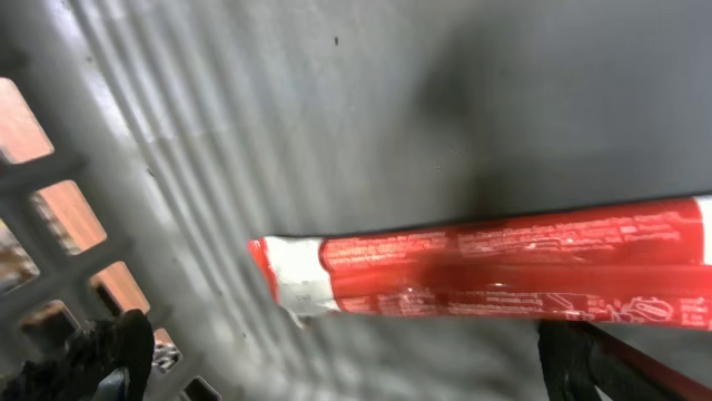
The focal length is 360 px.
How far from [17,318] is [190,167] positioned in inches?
2.80

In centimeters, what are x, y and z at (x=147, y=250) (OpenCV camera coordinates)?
(-8.7, 2.0, 14.8)

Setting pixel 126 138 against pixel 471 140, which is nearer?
pixel 471 140

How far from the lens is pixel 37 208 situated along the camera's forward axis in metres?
0.121

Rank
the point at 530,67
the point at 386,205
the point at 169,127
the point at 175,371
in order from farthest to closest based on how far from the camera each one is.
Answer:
the point at 175,371, the point at 169,127, the point at 386,205, the point at 530,67

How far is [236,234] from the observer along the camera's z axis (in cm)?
13.2

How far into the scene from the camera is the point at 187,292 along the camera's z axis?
156mm

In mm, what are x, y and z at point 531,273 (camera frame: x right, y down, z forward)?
(41, 17, 84)

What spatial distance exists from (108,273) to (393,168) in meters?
0.121

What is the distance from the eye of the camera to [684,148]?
0.217 ft

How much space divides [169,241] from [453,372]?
120 mm

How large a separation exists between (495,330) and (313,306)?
5.9 cm

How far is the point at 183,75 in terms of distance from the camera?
10.7 cm

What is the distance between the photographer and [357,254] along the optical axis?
106mm

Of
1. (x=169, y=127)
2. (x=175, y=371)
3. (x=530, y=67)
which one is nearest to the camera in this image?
(x=530, y=67)

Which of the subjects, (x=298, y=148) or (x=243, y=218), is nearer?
(x=298, y=148)

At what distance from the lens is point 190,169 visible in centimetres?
12.6

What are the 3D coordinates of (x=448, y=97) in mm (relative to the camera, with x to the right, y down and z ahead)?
(20, -23, 80)

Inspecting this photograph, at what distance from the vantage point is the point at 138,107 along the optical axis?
0.121 meters

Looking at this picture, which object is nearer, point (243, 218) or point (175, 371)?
point (243, 218)

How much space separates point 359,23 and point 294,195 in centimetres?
5.3

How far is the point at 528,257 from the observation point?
8.3 cm

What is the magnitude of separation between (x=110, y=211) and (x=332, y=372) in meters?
0.108
